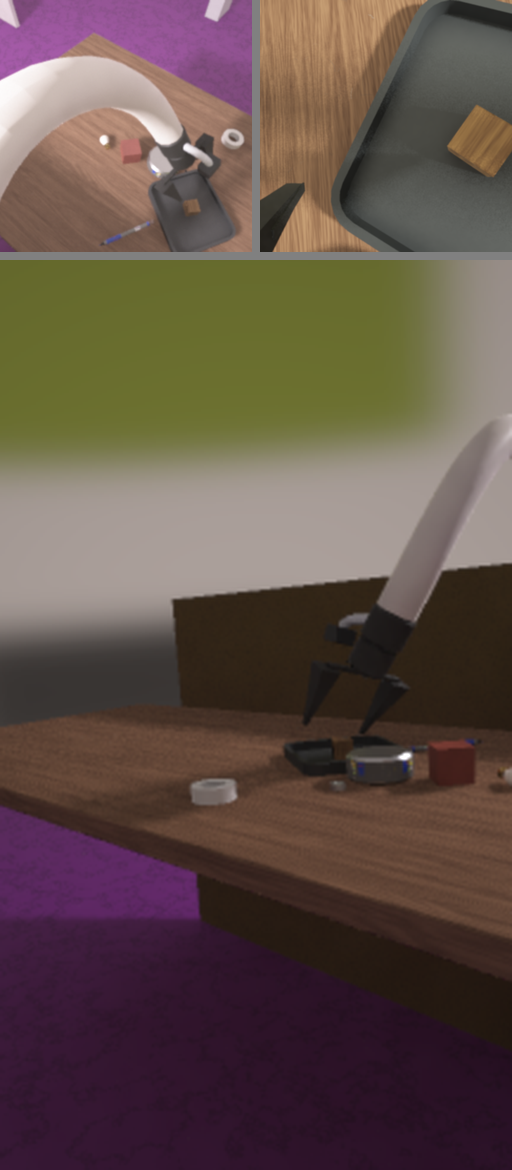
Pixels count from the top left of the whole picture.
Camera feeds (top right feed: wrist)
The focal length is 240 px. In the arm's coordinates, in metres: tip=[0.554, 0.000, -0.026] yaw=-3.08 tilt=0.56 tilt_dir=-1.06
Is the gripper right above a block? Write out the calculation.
Block: pixel (485, 141)
Where the gripper would land: (423, 184)
Error right in the image: about 0.037 m
Error up in the image: about 0.024 m
Image right, in the arm's axes = (cos(yaw), sin(yaw)) = (cos(-3.08), sin(-3.08)) = (-0.998, -0.062)
Image up, in the arm's axes = (-sin(yaw), cos(yaw)) = (0.062, -0.998)
Move = error right * image right + error up * image up = 0.037 * (-0.998, -0.062) + 0.024 * (0.062, -0.998) = (-0.035, -0.026) m
Target = tip + move = (0.554, 0.000) + (-0.035, -0.026) = (0.519, -0.026) m
Distance to move = sqrt((-0.035)^2 + (-0.026)^2) = 0.044 m
Lined up (within 0.02 m)? 0.044 >= 0.02, so no
